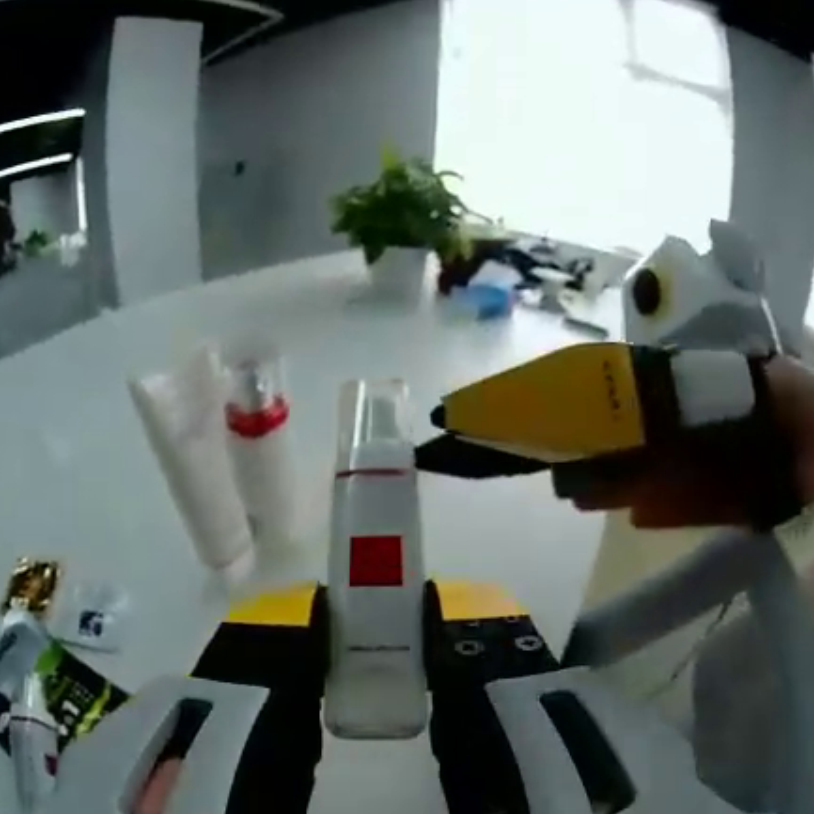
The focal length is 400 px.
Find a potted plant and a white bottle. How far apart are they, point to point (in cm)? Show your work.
Potted plant: pixel (405, 215), depth ≈ 85.0 cm
White bottle: pixel (376, 694), depth ≈ 8.4 cm
Difference across the image ≈ 54.8 cm
Depth difference = 85.0 - 8.4 = 76.6 cm
Total distance = √(difference across the image² + depth difference²) = √(54.8² + 76.6²) = 94.2 cm
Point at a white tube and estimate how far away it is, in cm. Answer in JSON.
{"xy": [179, 403], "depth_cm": 19.8}
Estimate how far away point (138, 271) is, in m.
2.273
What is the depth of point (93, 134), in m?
1.683
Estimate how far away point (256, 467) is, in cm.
25.8
